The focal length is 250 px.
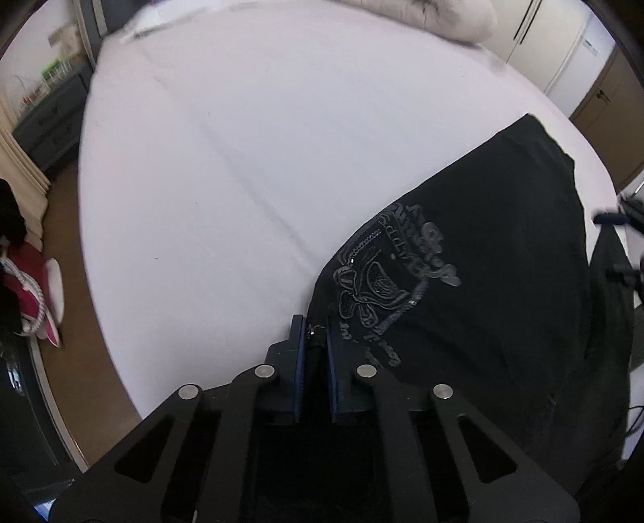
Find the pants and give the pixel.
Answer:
[483,282]

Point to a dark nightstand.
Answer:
(48,121)

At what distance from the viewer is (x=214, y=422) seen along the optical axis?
0.197 ft

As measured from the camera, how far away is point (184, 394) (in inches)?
2.47

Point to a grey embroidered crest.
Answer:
(387, 274)

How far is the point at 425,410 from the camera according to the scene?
62 millimetres
